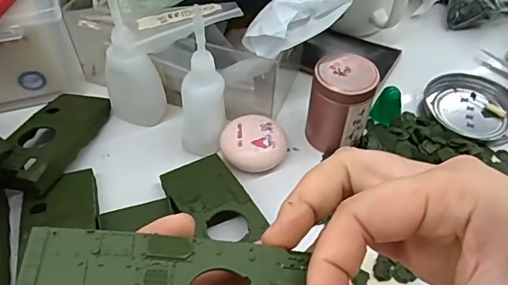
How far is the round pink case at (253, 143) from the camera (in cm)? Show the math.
Endpoints: (219, 143), (287, 143)
Actual span ~ 5.0 cm
Apparent span = 287 - 219 = 68 px
Focal length ~ 460 px
Depth = focal length * actual span / apparent span = 460 * 5.0 / 68 = 33.8 cm
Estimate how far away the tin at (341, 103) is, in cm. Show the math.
Endpoints: (352, 53), (326, 153)
Actual span ~ 7.7 cm
Apparent span = sqrt((352 - 326)**2 + (153 - 53)**2) = 103 px
Depth = focal length * actual span / apparent span = 460 * 7.7 / 103 = 34.4 cm
